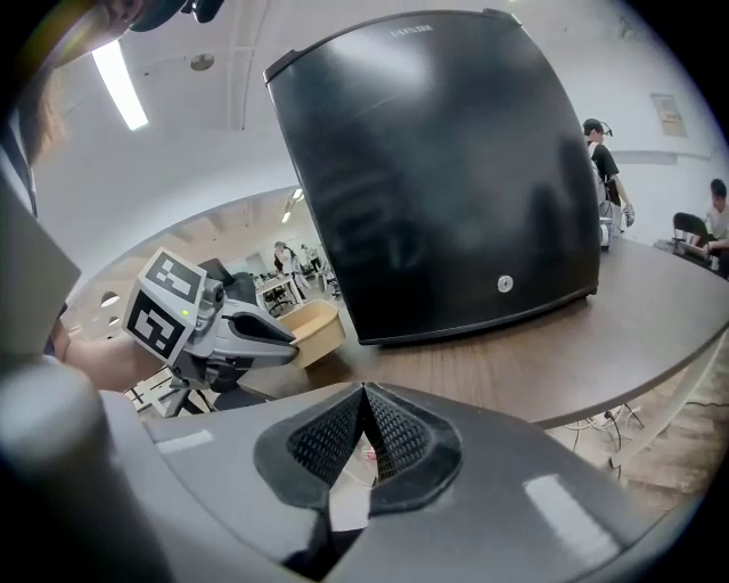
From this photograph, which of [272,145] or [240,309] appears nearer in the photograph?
[240,309]

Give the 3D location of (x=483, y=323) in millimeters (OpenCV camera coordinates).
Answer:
(157, 41, 202)

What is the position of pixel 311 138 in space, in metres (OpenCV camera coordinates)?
(-0.065, -0.187, 0.162)

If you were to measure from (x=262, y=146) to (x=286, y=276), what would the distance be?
244.3 centimetres

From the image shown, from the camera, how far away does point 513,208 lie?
14.6 centimetres

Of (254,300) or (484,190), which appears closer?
(484,190)

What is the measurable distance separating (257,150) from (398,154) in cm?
318.3

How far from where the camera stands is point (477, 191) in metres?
0.15

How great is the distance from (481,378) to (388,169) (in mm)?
258

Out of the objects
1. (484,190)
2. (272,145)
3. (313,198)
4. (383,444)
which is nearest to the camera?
(383,444)

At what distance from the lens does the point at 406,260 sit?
0.20 metres

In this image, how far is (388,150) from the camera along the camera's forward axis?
153 millimetres

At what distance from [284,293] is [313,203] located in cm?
395.4

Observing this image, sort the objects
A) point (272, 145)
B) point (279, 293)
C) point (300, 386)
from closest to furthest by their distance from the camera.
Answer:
point (300, 386), point (272, 145), point (279, 293)

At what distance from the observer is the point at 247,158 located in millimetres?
1884

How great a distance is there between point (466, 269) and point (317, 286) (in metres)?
4.11

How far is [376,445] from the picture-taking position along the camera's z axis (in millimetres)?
86

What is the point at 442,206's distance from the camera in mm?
165

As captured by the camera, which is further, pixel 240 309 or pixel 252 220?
pixel 252 220

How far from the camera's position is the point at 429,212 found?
17.1cm

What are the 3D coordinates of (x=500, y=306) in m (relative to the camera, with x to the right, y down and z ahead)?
(0.173, 0.018, 0.188)

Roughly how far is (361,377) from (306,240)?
473.4 centimetres

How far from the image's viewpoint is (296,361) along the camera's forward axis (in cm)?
22.2
